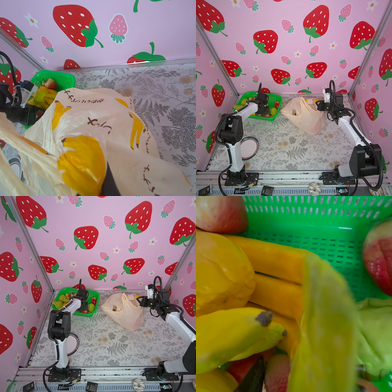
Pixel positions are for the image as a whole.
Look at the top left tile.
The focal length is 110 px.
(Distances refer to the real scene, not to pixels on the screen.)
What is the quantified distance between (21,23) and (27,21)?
4.8 centimetres

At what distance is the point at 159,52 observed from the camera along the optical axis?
1.301 ft

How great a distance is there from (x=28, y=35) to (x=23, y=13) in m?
0.124

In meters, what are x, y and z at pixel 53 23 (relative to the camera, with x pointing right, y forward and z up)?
(-0.193, 0.465, 0.299)

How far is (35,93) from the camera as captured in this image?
0.451 meters

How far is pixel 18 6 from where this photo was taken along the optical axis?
1.489 feet

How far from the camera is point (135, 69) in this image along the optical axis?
43.7 centimetres

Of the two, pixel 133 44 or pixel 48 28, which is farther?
pixel 48 28

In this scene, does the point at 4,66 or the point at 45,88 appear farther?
the point at 4,66

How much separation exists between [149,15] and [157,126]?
0.988 ft

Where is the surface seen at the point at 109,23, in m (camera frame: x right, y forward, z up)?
(0.042, 0.377, 0.242)

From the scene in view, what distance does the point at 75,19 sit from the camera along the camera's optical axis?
1.346ft

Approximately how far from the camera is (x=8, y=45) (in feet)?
2.168

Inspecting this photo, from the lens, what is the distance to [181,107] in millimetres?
300

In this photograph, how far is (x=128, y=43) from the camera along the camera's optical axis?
16.26 inches

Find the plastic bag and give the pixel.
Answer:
(96, 110)

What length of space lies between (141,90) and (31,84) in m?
0.405

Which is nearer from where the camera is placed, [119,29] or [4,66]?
[119,29]
